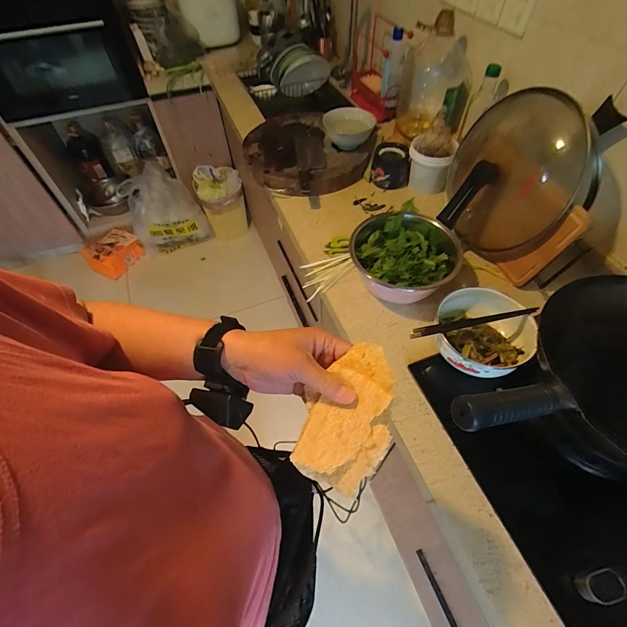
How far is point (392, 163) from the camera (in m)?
0.92
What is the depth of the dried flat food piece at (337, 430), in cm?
30.1
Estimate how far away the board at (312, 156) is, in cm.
104.0
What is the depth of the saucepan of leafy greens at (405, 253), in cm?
74.6
